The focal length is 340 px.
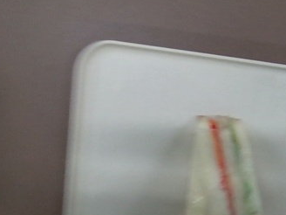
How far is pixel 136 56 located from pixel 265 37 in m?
0.133

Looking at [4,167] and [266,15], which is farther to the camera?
[4,167]

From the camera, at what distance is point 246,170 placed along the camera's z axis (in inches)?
14.07

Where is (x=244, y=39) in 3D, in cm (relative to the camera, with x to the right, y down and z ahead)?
(10.4, -6.8, 34.9)

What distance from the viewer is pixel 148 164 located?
1.194 ft

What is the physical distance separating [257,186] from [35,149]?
24.7 centimetres

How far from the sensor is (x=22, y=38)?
14.27 inches

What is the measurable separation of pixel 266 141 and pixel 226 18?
0.441 feet

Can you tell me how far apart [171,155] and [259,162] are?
9.6cm

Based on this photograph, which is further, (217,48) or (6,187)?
(6,187)

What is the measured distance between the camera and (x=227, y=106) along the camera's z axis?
0.354m

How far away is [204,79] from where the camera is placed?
35.4 centimetres

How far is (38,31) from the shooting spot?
36.1 centimetres

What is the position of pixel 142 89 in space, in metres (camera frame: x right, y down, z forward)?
(0.000, -0.018, 0.358)

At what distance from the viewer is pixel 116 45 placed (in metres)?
0.356

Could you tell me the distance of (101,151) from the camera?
36.5 cm
